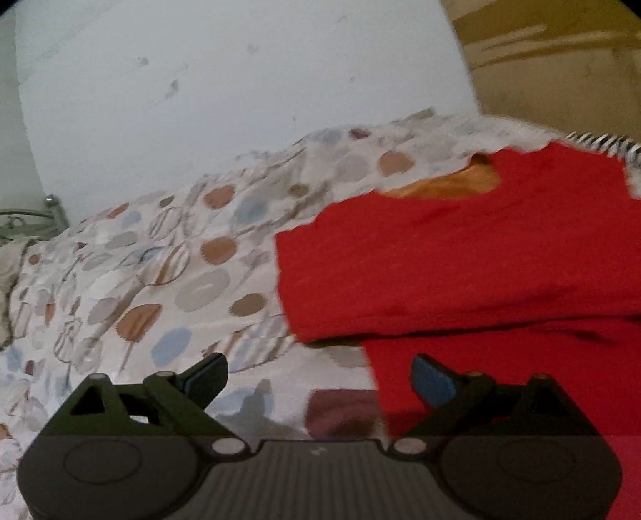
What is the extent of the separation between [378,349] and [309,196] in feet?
1.091

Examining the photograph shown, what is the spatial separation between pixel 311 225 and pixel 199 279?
5.92 inches

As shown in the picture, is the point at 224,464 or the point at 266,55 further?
the point at 266,55

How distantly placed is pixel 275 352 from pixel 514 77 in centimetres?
135.8

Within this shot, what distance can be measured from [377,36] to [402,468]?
156.1cm

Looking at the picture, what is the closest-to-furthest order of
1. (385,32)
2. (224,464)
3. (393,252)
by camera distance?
(224,464) < (393,252) < (385,32)

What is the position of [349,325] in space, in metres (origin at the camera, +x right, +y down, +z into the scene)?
(0.018, 0.040, 0.184)

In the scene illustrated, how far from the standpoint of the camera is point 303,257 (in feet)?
0.958

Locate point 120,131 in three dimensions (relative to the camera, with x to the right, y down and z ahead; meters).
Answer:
(-0.973, -0.652, 1.192)

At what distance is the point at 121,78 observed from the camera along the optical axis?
1090mm

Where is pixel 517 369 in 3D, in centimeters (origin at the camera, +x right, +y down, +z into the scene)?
(9.6, 5.1, 12.1)

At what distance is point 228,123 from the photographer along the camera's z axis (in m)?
1.254

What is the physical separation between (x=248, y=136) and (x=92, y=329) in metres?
1.180

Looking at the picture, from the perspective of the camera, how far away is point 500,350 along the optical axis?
0.135 m

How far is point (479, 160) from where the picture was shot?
1.273ft

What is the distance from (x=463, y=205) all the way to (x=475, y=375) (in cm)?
22.8

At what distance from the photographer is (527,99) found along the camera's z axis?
90.5cm

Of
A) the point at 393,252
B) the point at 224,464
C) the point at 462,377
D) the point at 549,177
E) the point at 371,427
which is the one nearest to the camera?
the point at 224,464

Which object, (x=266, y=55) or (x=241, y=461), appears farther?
(x=266, y=55)

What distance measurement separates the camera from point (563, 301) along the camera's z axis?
12.5 centimetres

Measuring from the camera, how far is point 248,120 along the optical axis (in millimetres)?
1259

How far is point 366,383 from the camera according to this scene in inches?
6.24

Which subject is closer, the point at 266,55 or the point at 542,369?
the point at 542,369
